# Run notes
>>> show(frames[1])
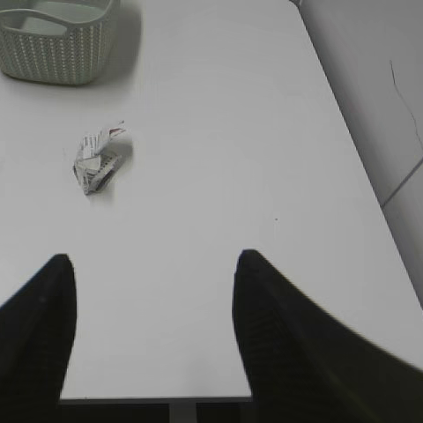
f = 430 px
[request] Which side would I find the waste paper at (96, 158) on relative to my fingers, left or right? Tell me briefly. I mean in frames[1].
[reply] Left, judging by the image.
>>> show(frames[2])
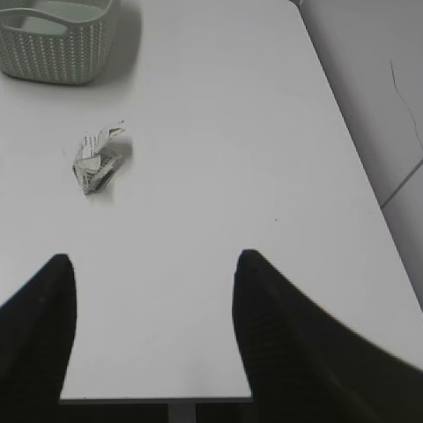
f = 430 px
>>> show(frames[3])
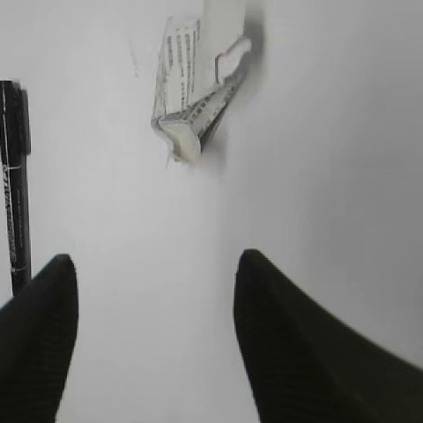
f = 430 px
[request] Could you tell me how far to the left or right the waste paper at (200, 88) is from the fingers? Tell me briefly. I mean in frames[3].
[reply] 24 millimetres to the right or so.
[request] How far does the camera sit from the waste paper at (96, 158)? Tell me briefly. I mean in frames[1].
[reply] 426 millimetres.
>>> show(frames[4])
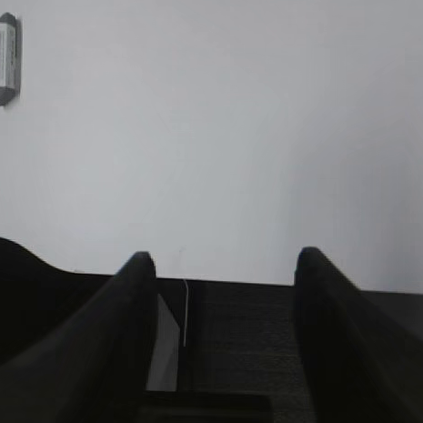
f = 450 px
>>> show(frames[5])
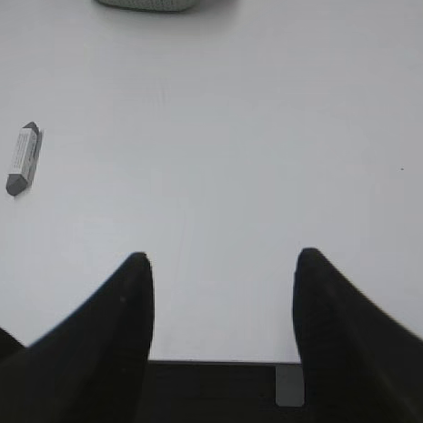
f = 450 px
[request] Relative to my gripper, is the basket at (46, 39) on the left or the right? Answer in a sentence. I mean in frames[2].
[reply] For the basket at (46, 39), it's left.
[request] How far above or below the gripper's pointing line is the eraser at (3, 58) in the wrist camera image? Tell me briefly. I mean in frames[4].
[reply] Around 28 millimetres up, I think.
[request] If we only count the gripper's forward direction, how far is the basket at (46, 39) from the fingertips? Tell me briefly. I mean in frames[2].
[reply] About 375 millimetres.
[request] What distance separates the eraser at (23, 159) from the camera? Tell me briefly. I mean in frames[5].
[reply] 359 millimetres.
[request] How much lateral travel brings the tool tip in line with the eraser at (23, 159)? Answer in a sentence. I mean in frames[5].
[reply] I'd say 158 millimetres to the left.
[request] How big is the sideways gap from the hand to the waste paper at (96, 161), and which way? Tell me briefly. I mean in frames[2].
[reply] Probably 55 millimetres to the left.
